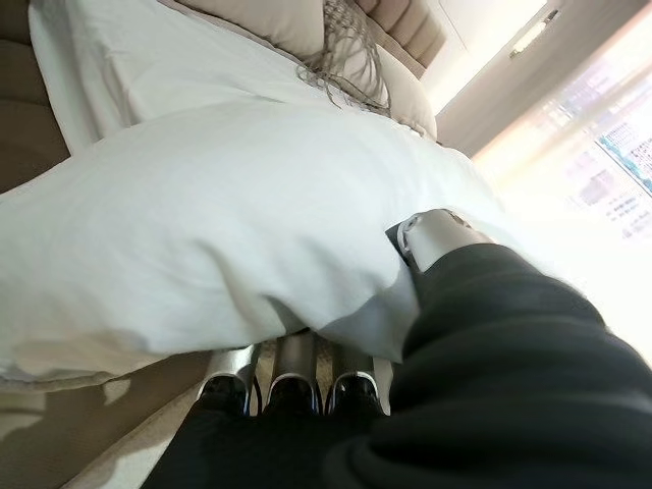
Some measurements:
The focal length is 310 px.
The pillow near [225, 204] appears at a camera distance of nine centimetres.
The distance between the lens and the spot at pixel [470, 147] is three hundred seventeen centimetres.
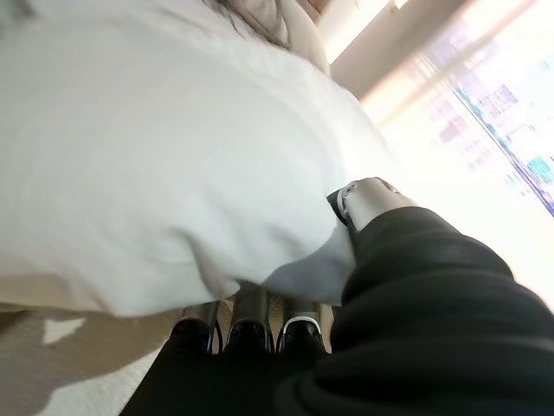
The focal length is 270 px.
The spot at pixel [246, 242] appears at a camera distance of ten centimetres.
The distance between the lens and the spot at pixel [80, 176] is nine centimetres.
